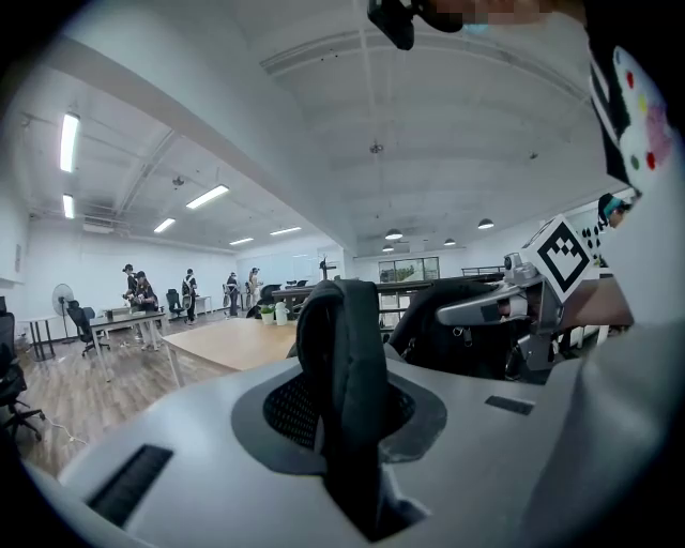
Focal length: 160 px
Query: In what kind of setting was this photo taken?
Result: A large indoor workspace
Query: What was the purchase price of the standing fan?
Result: The photo cannot show what the fan cost.
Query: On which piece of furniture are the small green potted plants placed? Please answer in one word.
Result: Table
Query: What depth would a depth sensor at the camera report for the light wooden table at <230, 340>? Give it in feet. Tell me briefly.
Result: Roughly 2.9ft.
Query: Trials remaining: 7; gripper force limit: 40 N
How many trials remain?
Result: 7 trials
